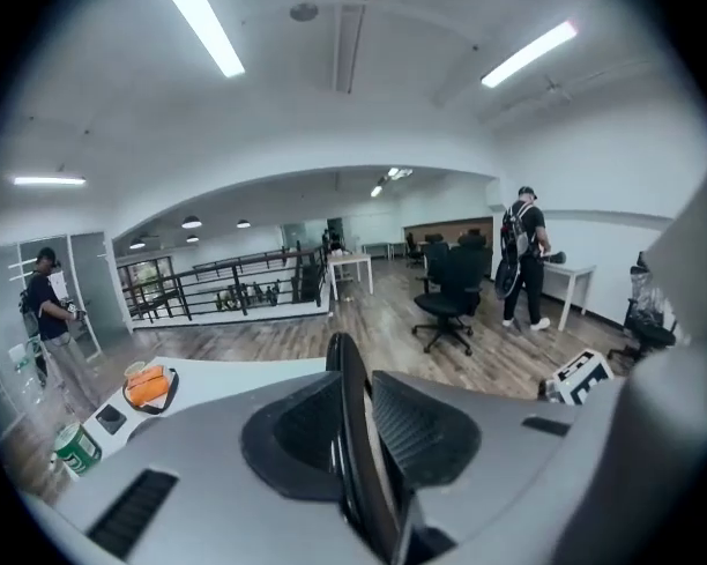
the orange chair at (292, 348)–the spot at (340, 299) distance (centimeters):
Not in the image.
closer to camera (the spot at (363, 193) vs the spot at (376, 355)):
spot at (376, 355)
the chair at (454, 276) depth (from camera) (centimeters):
178
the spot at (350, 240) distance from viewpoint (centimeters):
548
